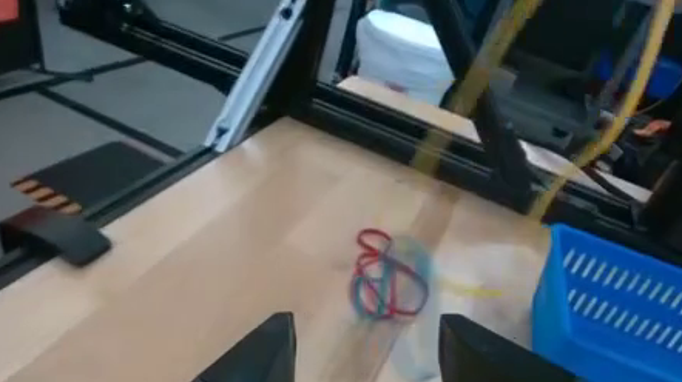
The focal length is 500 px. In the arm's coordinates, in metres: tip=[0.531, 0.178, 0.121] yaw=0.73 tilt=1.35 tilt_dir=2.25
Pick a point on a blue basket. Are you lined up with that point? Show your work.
Blue basket: pixel (664, 331)
Going straight down, the gripper lands: below the image
Offset right in the image ≈ 0.240 m
Offset up in the image ≈ 0.158 m
Image right, in the arm's axes = (cos(yaw), sin(yaw)) = (cos(0.73), sin(0.73)) = (0.745, 0.667)
Image up, in the arm's axes = (-sin(yaw), cos(yaw)) = (-0.667, 0.745)
Move = offset right · image right + offset up · image up = 0.240 · (0.745, 0.667) + 0.158 · (-0.667, 0.745) = (0.073, 0.278) m
New position = tip + move = (0.531, 0.178) + (0.073, 0.278) = (0.604, 0.456) m
Length of the move = √(0.073² + 0.278²) = 0.287 m
Lined up (within 0.02 m)? 0.287 ≥ 0.02, so no
